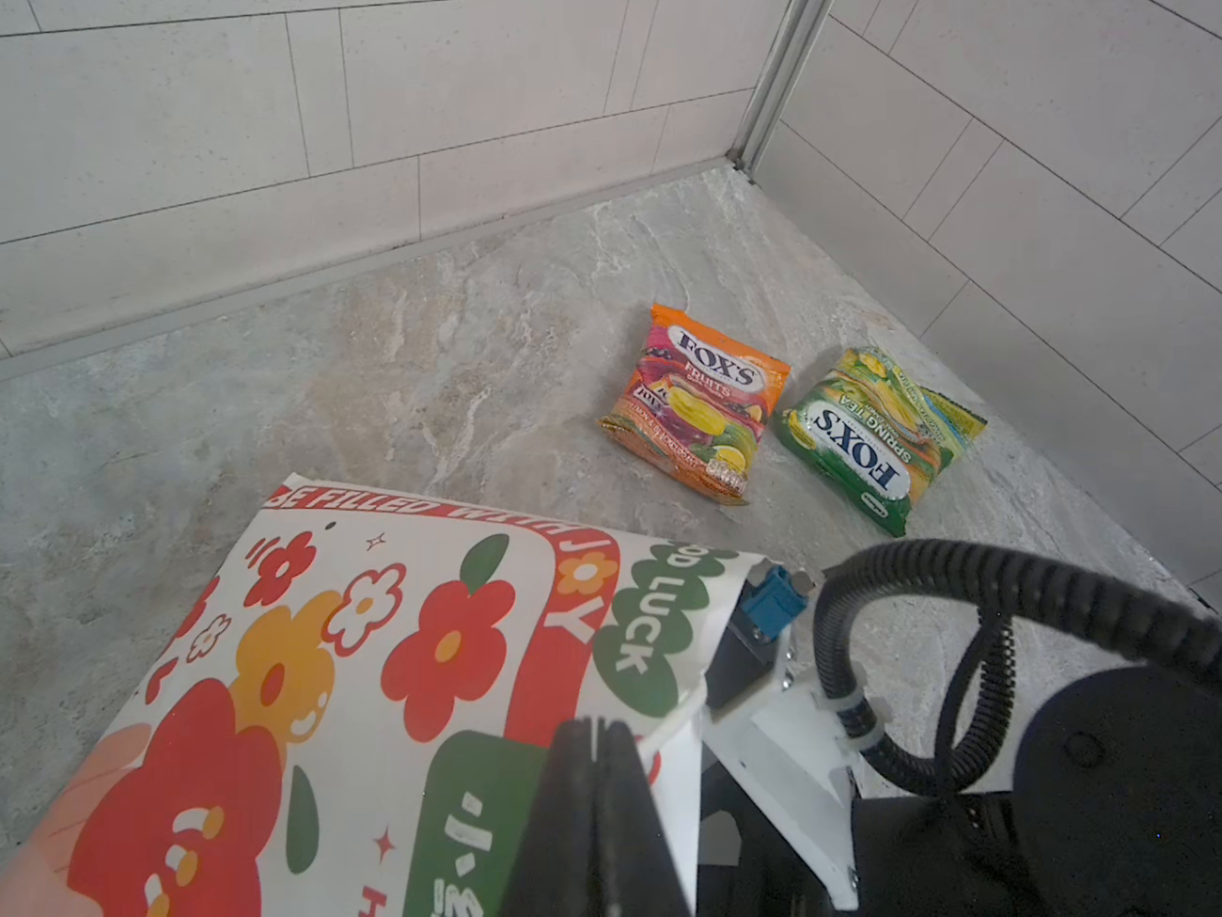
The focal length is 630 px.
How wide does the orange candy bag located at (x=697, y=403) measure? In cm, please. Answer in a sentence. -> Measured across, the orange candy bag located at (x=697, y=403) comes to 12.0 centimeters.
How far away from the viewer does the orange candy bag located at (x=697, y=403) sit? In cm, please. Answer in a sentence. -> The camera is separated from the orange candy bag located at (x=697, y=403) by 53.0 centimeters.
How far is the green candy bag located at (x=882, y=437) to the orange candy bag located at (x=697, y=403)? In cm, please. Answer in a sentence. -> A string stretched from the green candy bag located at (x=882, y=437) to the orange candy bag located at (x=697, y=403) would measure 16.7 centimeters.
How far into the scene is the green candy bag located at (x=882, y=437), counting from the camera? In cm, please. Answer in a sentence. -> The green candy bag located at (x=882, y=437) lies at roughly 54.6 centimeters from the camera.
